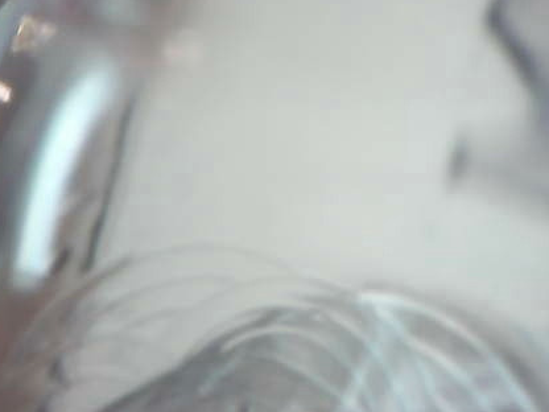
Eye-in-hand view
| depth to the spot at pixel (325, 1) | 10.3 in |
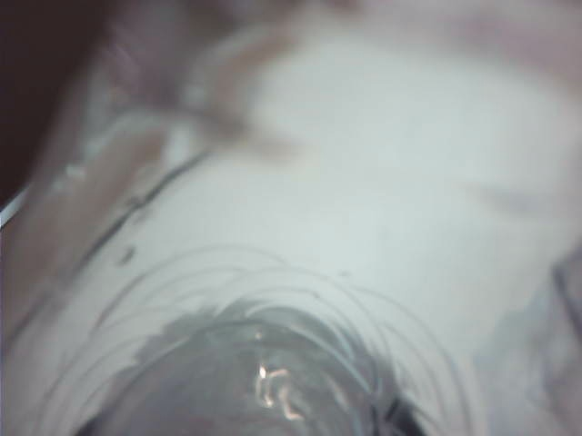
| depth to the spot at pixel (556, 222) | 8.9 in |
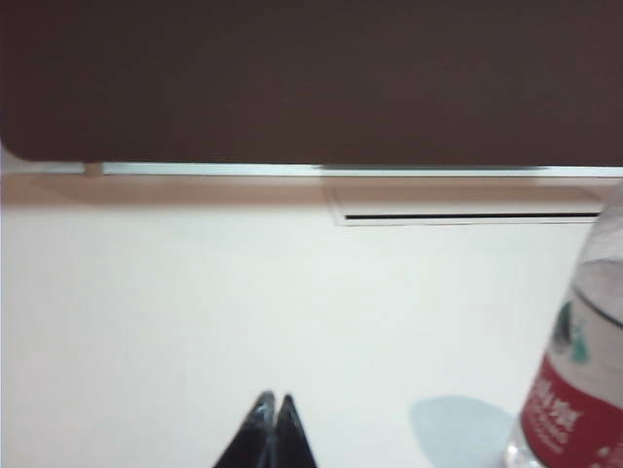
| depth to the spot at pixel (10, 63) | 19.7 in |
